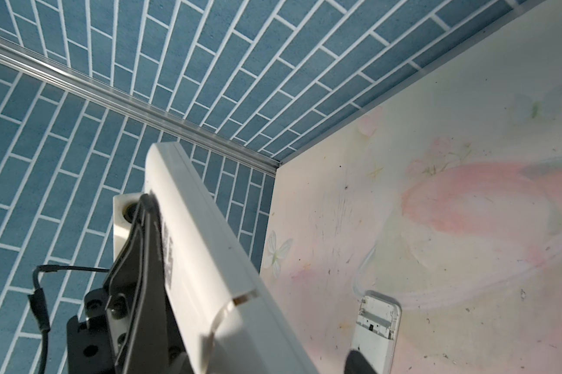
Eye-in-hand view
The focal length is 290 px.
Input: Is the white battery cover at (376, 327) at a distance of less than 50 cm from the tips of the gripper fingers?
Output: yes
